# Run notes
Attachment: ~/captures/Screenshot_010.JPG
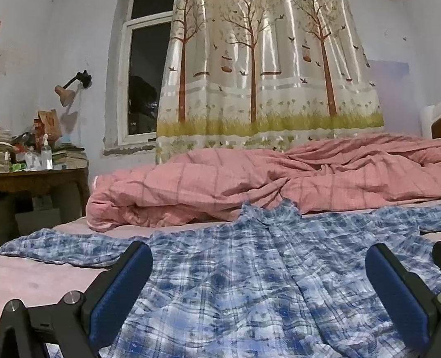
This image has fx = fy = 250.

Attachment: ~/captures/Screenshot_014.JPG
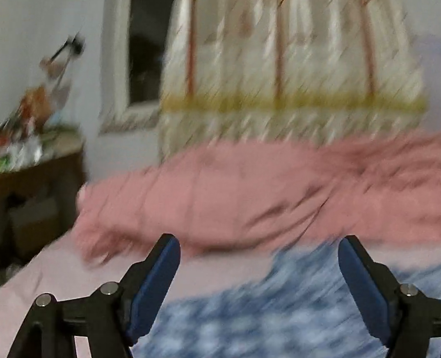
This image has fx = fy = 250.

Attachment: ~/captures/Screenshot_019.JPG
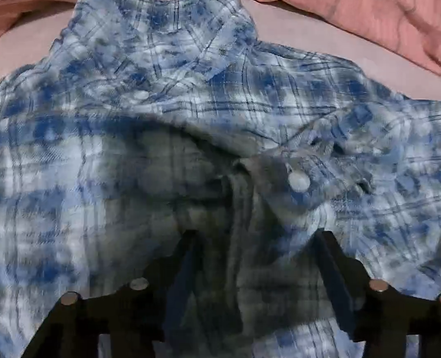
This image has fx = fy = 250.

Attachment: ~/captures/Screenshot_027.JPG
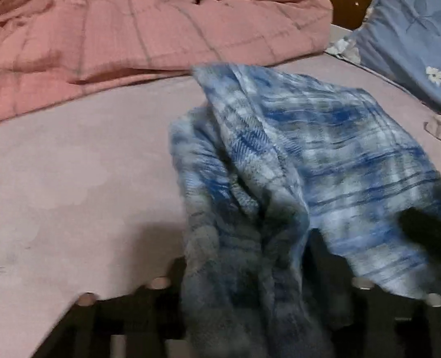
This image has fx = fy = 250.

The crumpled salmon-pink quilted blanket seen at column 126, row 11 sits 34 cm from the camera.
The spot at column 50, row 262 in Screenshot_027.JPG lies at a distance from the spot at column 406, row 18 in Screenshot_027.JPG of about 79 cm.
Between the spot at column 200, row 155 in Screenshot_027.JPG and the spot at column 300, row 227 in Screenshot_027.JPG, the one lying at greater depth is the spot at column 200, row 155 in Screenshot_027.JPG.
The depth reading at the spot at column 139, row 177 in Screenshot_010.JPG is 78 cm.
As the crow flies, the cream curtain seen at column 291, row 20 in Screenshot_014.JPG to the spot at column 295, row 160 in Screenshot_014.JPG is 74 cm.
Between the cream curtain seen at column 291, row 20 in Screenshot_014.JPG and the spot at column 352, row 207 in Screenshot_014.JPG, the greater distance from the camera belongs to the cream curtain seen at column 291, row 20 in Screenshot_014.JPG.
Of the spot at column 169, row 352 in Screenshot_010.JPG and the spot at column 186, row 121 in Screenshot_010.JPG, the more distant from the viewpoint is the spot at column 186, row 121 in Screenshot_010.JPG.
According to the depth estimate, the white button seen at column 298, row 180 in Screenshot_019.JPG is 12 cm from the camera.
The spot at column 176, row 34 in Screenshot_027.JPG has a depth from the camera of 37 cm.
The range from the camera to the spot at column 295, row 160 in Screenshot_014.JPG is 75 cm.
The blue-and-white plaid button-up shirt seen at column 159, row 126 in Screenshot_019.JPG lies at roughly 14 cm from the camera.
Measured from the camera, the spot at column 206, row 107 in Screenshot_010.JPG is 132 cm away.
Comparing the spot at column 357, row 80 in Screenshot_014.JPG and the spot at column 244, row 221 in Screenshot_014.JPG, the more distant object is the spot at column 357, row 80 in Screenshot_014.JPG.
